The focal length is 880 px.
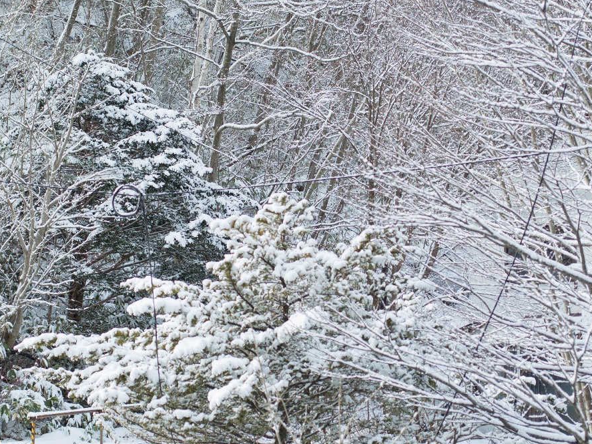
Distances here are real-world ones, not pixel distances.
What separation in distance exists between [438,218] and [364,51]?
365 inches

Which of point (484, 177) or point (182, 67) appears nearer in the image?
point (484, 177)

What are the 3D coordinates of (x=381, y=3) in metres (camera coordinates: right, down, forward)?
(1.52, -3.90, 15.64)

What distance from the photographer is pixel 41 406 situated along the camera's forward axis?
15131mm

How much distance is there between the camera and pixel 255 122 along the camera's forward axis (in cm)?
1919

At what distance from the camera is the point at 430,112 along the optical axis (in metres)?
12.0

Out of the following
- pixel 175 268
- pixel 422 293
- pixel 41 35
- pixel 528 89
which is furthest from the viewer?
pixel 41 35

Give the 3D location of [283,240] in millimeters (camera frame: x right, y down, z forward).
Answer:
(-122, 184, 8944)

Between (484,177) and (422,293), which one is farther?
(422,293)

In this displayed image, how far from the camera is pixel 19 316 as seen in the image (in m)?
15.9

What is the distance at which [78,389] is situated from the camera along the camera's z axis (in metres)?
9.43

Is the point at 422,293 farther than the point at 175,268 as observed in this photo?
No

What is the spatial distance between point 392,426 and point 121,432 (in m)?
7.51

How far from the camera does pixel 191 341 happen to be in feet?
27.8

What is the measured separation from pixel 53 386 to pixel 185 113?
6494 mm

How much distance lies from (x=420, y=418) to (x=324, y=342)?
126 centimetres

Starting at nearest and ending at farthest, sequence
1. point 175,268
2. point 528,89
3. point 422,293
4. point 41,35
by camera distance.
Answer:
point 528,89 < point 422,293 < point 175,268 < point 41,35

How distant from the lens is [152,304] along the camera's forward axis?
9027mm

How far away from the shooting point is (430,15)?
30.3 ft

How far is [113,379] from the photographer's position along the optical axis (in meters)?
9.21

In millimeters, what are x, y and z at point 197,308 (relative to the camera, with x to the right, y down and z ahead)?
(-999, 884, 8941)

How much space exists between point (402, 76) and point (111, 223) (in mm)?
7837

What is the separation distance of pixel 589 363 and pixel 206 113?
40.9ft
